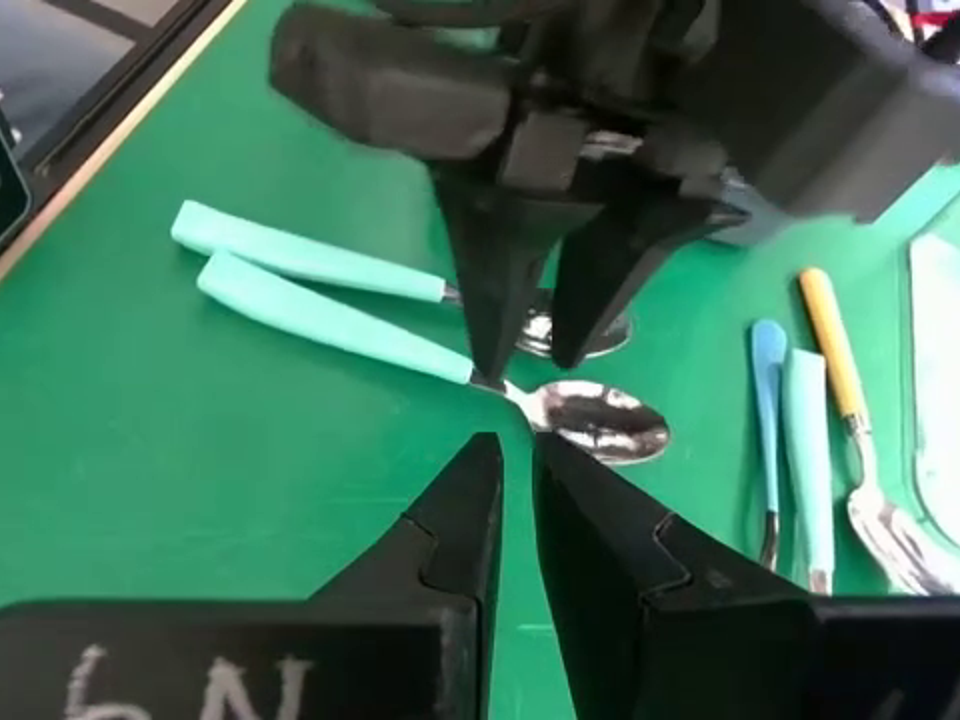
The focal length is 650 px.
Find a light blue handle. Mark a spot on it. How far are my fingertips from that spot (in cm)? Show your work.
Where the fingertips would meet: at (533, 469), depth ≈ 10.9 cm
Light blue handle: at (275, 301), depth ≈ 24.5 cm
Ahead = object depth - fingertip depth = 24.5 - 10.9 = 13.6 cm
Right of the fingertips ≈ -8.4 cm
Down from the fingertips ≈ -4.0 cm
Distance = √(ahead² + right² + down²) = √(13.6² + (-8.4)² + (-4.0)²) = 16.5 cm
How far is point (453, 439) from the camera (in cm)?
25.2
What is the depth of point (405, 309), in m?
0.275
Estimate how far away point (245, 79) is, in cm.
31.5
